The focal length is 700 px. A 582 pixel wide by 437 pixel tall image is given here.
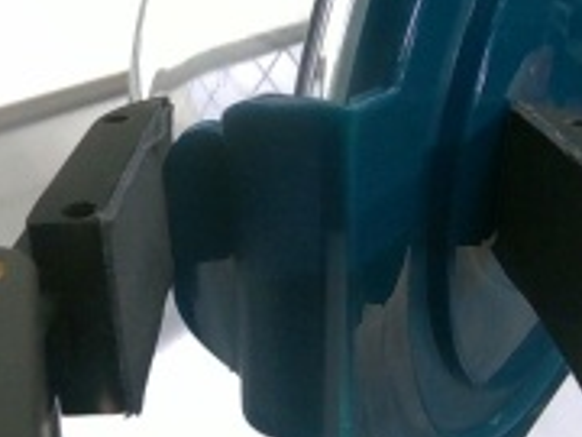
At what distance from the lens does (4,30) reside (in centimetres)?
43.4

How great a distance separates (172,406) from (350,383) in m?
0.298

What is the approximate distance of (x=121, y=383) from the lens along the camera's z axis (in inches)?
3.28

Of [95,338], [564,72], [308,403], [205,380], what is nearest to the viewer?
[95,338]

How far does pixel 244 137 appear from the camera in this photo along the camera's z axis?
0.300ft

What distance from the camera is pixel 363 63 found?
0.092m

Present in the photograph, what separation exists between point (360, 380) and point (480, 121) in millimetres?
42

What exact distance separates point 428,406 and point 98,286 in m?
0.068

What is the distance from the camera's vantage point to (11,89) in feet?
1.354

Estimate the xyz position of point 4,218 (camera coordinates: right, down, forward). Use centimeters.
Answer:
(-15.0, 0.0, 36.8)

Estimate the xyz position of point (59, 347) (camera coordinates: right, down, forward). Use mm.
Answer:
(-26, 15, 80)

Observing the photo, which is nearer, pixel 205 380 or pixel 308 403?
pixel 308 403

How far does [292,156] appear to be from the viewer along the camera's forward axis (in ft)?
0.294

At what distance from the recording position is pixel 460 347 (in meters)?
0.124

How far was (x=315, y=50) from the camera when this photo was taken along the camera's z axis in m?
0.095

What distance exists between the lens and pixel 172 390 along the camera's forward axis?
1.255 feet

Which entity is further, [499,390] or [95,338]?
[499,390]

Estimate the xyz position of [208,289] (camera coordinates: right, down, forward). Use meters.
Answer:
(-0.013, 0.011, 0.115)

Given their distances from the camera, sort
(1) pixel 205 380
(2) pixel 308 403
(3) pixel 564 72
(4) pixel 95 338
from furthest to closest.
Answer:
1. (1) pixel 205 380
2. (3) pixel 564 72
3. (2) pixel 308 403
4. (4) pixel 95 338

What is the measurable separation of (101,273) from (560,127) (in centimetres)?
6.7

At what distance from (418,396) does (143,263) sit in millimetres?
55

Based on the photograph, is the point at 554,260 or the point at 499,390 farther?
the point at 499,390

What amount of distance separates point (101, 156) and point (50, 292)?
0.067 feet
